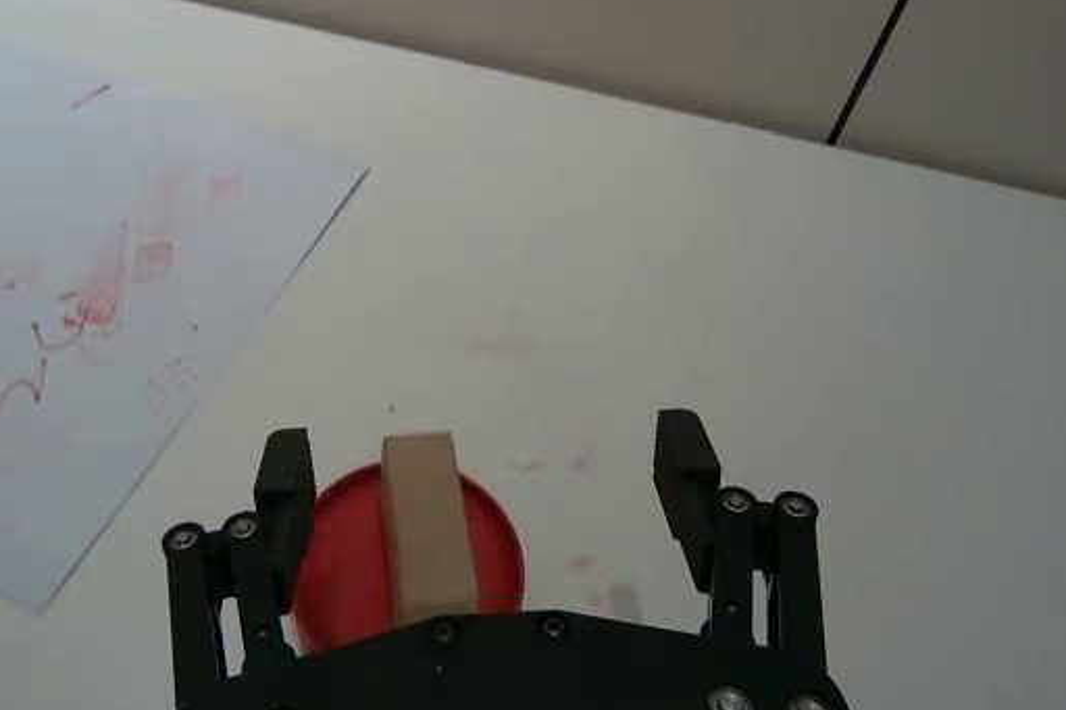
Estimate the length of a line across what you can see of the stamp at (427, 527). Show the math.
True size ≈ 1.8 cm
Opposite edges: (389, 531), (468, 523)
Size in pixels = √((468 − 389)² + (531 − 523)²) = 79 px
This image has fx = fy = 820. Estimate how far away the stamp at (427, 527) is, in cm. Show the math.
Depth = focal length × true size / size in pixels = 820 × 1.8 / 79 = 18.7 cm
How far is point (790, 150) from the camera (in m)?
0.377
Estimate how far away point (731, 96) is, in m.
0.451
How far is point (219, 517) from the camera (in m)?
0.242
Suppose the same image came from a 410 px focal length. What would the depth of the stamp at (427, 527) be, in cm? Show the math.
Depth = focal length × true size / size in pixels = 410 × 1.8 / 79 = 9.3 cm
